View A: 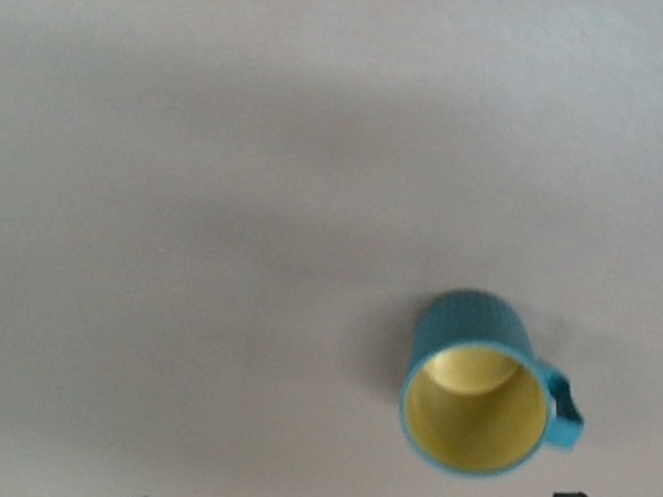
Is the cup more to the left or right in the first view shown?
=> right
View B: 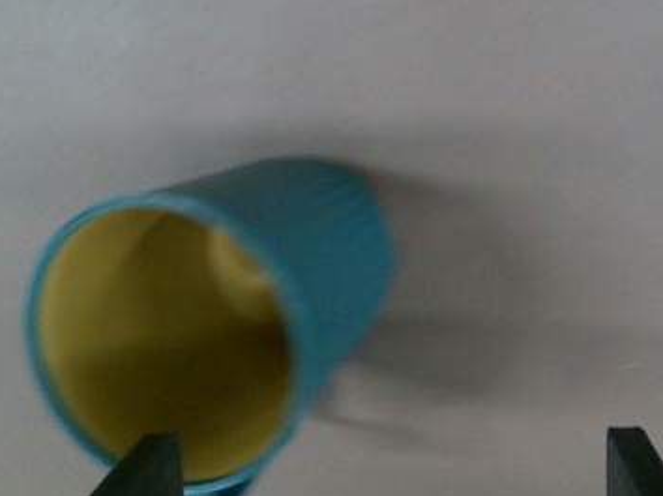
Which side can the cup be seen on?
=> left
